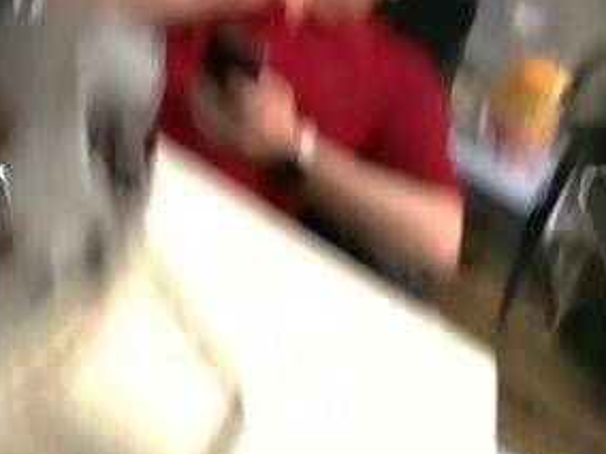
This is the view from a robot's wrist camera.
The distance separating the surface at (133, 43) and the surface at (82, 158) is roughly 0.042 meters.
The distance separating the surface at (16, 346) and the surface at (242, 435) is roughly 0.250 meters.
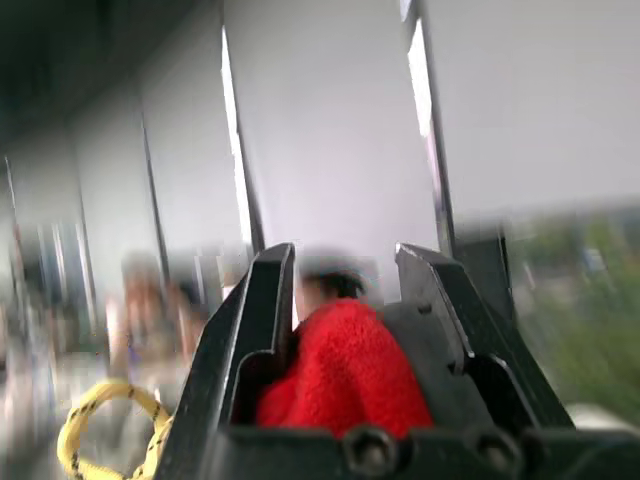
The distance separating the red shoe located at (344, 376) and the surface at (274, 374) is roughly 0.012 meters.
The distance separating the surface at (463, 293) and the surface at (472, 300) is roughly 0.002 meters.
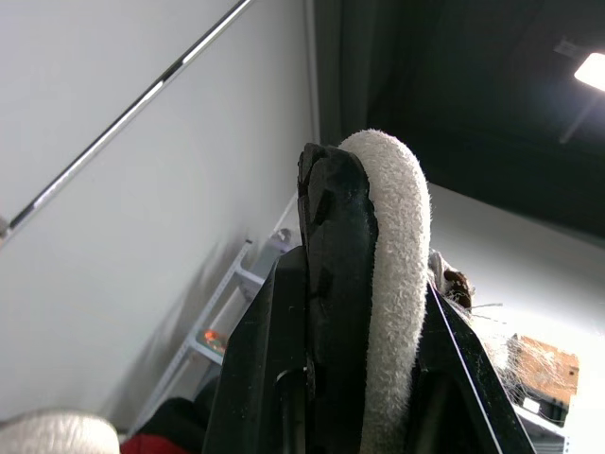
The distance separating the surface at (350, 204) and the small white shoe located at (397, 237) is roughly 0.010 meters.
The distance separating the surface at (233, 347) and the surface at (348, 272) is roughly 0.023 meters.
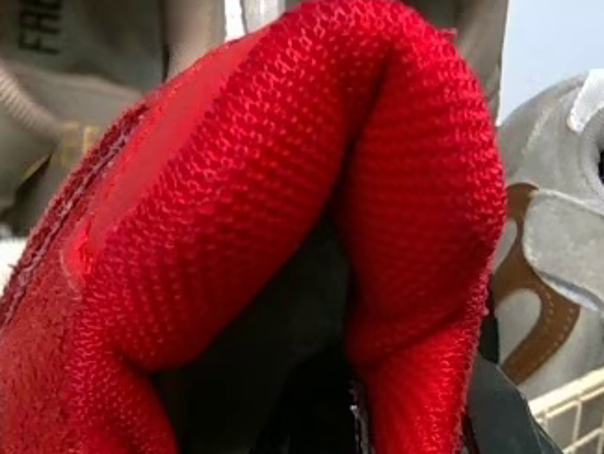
The distance separating the surface at (365, 438) and the surface at (58, 103) is roughly 0.143 meters.
The distance separating the surface at (105, 60) and the surface at (409, 214) is roughly 0.147 meters.
